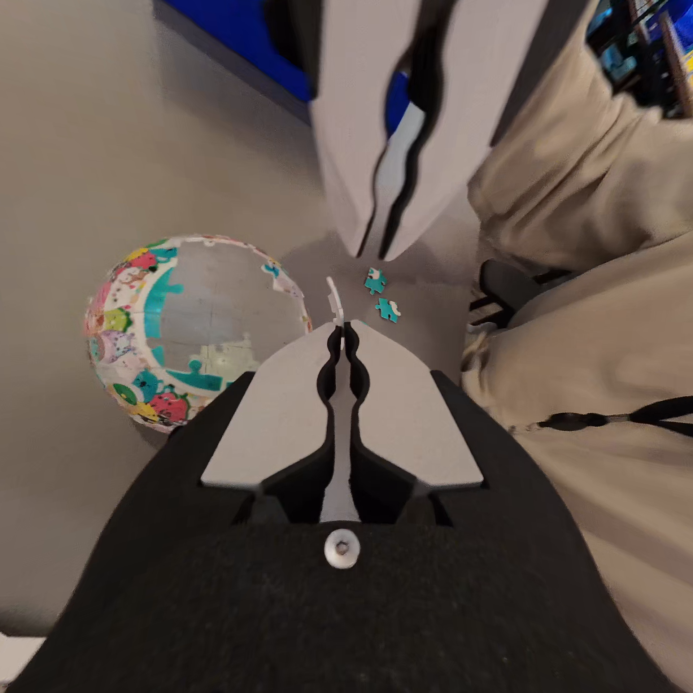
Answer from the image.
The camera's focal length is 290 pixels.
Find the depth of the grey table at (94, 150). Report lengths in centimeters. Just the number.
23.9

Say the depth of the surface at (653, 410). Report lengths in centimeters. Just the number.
28.2

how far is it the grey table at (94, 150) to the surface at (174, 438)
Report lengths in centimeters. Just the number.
29.8

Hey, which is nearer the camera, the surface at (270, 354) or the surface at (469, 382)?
surface at (270, 354)

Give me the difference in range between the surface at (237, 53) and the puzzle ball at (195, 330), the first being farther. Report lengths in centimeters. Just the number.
19.5

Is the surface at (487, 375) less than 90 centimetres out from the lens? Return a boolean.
true

